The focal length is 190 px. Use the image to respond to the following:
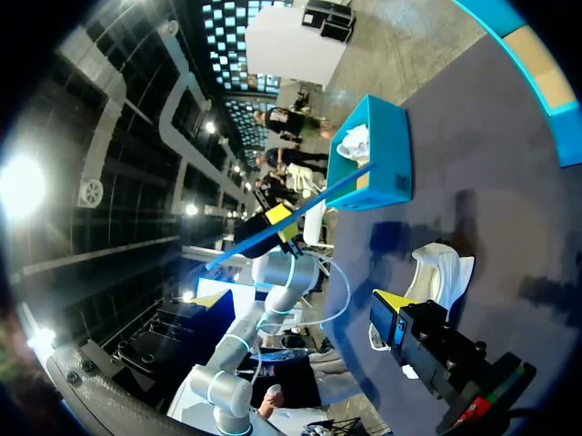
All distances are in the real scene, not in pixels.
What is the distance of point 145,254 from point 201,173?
3413 mm

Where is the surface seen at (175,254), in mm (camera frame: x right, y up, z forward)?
(-4210, -1036, 5212)

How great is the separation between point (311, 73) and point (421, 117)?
585.5 centimetres

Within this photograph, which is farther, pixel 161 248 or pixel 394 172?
pixel 161 248

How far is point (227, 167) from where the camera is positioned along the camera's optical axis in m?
7.021

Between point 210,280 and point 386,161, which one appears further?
point 210,280

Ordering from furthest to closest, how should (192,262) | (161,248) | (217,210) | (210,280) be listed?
(217,210) > (192,262) > (161,248) > (210,280)

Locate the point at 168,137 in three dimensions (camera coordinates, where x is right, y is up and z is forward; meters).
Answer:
(-3.759, 2.395, 3.974)

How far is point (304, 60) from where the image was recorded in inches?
156.72

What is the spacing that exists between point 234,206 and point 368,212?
22.984ft

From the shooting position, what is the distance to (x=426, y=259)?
25.7cm

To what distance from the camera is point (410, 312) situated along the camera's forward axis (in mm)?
70

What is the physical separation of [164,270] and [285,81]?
7.256 m

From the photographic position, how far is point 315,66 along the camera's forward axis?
13.724ft

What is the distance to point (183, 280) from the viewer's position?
5.524 m

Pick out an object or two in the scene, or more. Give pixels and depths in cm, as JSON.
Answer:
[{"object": "insole", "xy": [439, 277], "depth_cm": 23.7}]

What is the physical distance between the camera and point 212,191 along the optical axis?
672.7cm

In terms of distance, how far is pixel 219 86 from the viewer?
17.032ft
